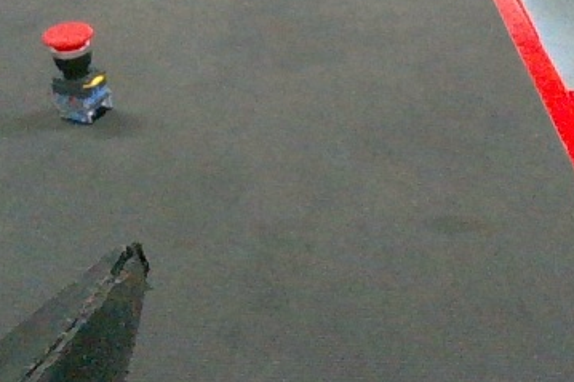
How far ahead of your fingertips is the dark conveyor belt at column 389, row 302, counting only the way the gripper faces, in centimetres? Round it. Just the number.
20
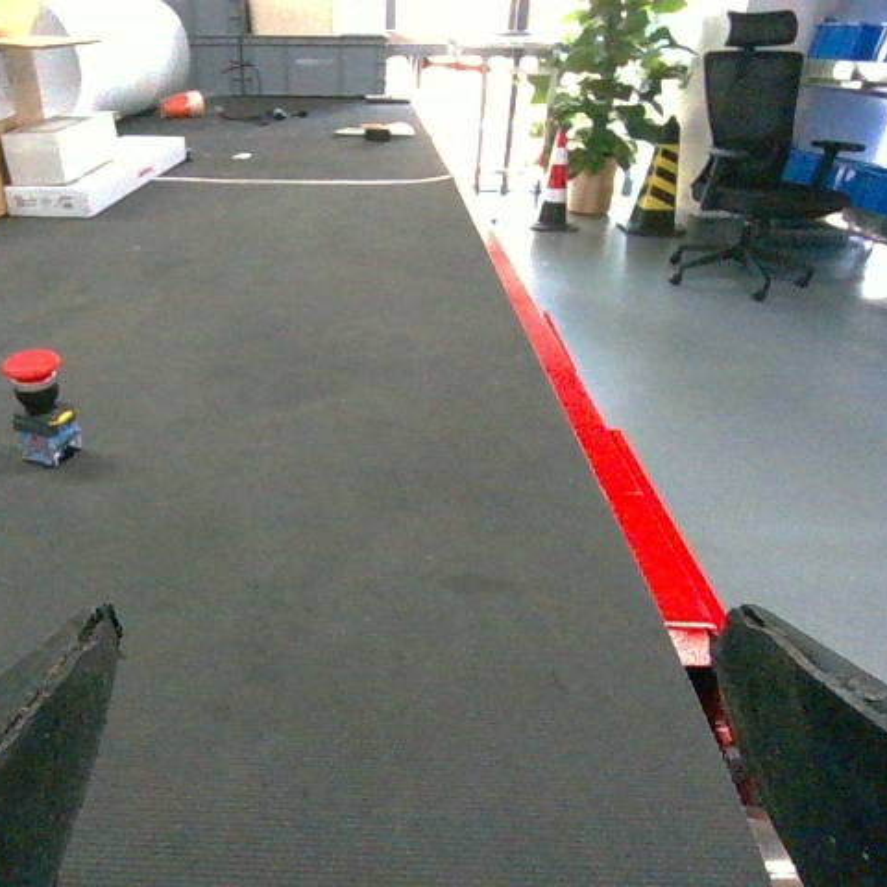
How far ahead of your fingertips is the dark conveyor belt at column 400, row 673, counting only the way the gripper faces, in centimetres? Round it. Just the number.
20
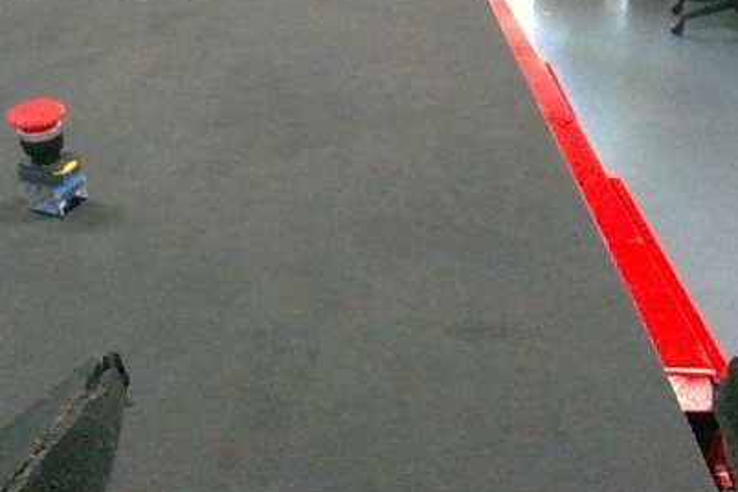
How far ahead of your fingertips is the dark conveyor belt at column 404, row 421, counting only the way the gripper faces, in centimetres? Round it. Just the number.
20
